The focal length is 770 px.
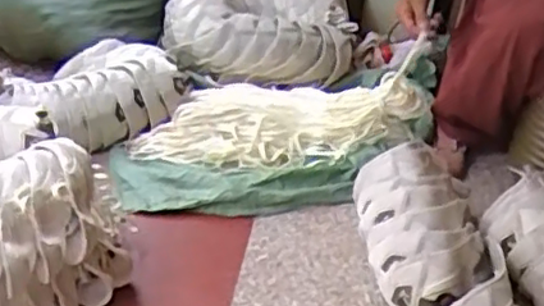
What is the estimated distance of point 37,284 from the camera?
1.099m

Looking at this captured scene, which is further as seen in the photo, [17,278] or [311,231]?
[311,231]

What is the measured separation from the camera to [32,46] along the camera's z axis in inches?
84.59

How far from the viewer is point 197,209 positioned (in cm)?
140.3

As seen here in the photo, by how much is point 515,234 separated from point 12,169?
781 mm

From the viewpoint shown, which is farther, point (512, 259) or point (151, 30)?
point (151, 30)

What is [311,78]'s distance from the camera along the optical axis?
5.356 ft

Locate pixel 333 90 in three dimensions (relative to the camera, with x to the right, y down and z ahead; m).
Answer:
(0.129, -0.132, 1.603)

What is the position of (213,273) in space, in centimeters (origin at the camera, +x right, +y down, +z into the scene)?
(-9.7, 19.9, 127.7)

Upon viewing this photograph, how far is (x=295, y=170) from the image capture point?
4.865 ft

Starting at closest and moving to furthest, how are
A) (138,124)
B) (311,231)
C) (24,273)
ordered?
(24,273)
(311,231)
(138,124)

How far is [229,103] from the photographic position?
1565 millimetres

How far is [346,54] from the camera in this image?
5.365 feet

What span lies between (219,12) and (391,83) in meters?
0.440

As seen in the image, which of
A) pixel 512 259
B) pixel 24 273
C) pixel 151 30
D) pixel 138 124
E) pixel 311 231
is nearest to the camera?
pixel 24 273

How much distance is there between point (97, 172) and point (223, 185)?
28.8cm

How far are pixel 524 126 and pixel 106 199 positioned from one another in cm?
78.9

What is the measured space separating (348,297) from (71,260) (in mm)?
437

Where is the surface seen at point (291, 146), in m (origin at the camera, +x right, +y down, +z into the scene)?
(0.038, -0.013, 1.521)

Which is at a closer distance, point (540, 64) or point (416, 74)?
point (540, 64)

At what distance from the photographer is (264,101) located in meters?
1.583

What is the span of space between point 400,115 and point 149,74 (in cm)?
51.7

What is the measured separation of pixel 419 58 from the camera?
5.385ft
